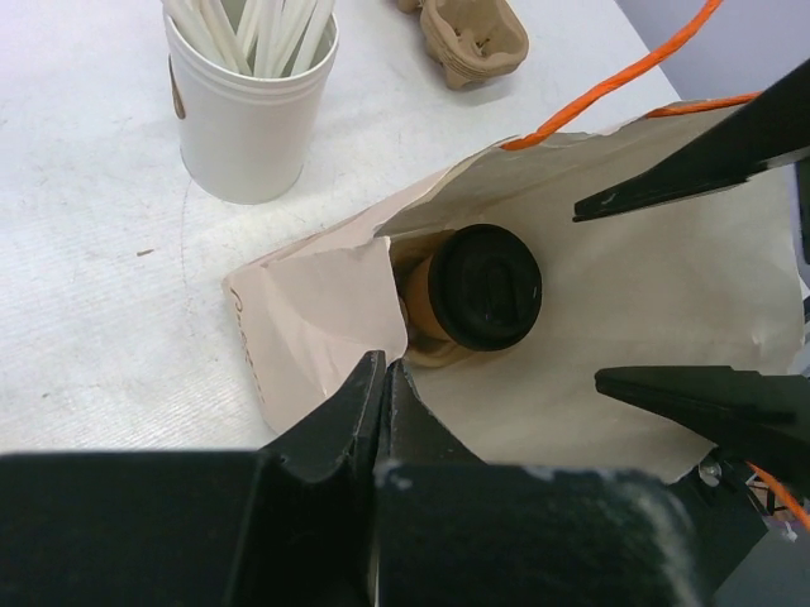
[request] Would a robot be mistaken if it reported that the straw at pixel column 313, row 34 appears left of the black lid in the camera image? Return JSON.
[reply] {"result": "no"}
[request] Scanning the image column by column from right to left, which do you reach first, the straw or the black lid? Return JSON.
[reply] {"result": "the black lid"}
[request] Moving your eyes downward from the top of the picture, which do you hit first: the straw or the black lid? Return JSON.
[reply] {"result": "the straw"}
